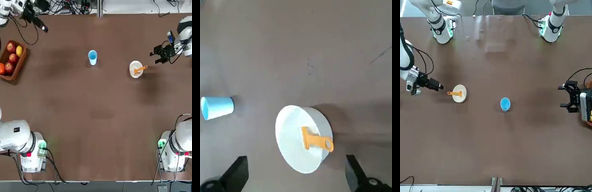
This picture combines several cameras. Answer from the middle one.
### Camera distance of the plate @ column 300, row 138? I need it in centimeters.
It's 33.4cm away.

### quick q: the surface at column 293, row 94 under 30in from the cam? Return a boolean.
true

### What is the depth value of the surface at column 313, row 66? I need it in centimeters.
29.9cm, roughly.

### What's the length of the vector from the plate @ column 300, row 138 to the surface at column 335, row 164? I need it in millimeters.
About 84mm.

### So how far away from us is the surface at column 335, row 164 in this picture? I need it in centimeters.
Depth: 28.6cm.

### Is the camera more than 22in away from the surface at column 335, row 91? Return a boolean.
false

